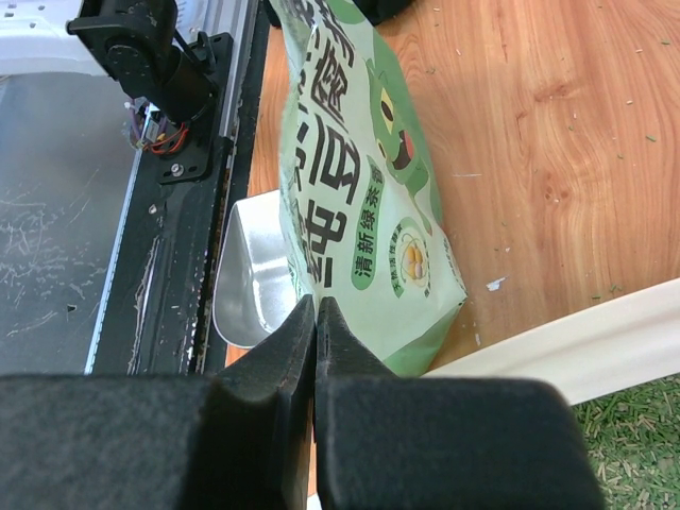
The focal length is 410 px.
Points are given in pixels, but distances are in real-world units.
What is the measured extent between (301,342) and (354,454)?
0.070m

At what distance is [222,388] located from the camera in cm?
3.8

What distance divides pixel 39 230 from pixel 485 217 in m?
0.530

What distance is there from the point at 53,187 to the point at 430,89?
19.30 inches

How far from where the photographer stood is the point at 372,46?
22.0 centimetres

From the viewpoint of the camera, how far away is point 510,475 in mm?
29

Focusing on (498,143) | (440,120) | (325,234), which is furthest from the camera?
(440,120)

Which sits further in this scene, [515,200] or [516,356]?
[515,200]

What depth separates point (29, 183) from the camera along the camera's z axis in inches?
22.13

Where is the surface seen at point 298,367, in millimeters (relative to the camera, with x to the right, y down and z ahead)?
(-8, 23, 84)

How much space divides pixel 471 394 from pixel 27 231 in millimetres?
644

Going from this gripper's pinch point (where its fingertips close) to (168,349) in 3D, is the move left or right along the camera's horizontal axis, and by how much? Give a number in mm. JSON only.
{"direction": "left", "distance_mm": 153}

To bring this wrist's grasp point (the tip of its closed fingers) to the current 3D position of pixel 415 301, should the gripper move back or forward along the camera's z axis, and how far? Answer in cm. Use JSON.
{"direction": "forward", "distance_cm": 7.3}

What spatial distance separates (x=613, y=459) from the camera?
0.765 feet

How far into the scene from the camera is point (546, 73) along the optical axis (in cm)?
34.2

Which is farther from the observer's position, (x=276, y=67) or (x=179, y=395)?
(x=276, y=67)

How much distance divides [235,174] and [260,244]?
4.58 inches

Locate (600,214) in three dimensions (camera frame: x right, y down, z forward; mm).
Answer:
(188, -27, 291)

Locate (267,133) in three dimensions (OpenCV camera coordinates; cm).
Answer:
(-7.3, -12.5, 43.4)

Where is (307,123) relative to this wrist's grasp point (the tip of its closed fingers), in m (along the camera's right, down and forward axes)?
(-0.004, -0.066, 0.001)

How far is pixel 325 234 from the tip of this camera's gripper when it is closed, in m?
0.027

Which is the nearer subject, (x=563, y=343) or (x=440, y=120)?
(x=563, y=343)

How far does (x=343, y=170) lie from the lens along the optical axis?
0.552ft

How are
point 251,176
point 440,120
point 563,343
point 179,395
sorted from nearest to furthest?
point 179,395 → point 563,343 → point 440,120 → point 251,176

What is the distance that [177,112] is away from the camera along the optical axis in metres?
0.445

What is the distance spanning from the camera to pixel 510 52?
0.361 m

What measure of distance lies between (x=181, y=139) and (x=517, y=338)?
0.405 meters
